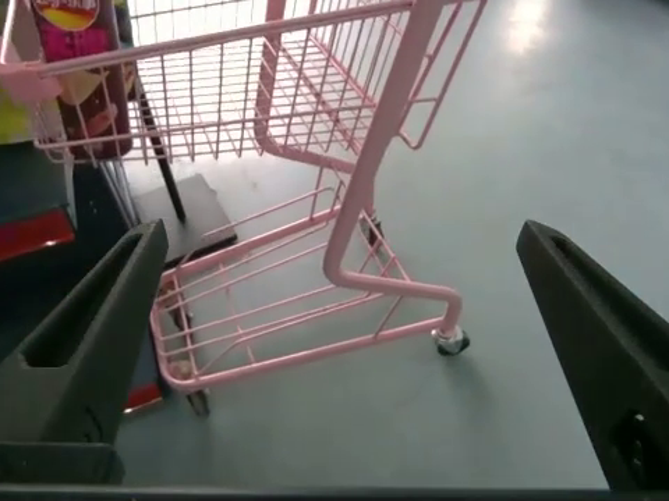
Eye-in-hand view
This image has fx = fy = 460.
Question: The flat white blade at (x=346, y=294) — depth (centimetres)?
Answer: I can't spot any flat white blade.

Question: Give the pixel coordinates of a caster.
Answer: (x=453, y=338)

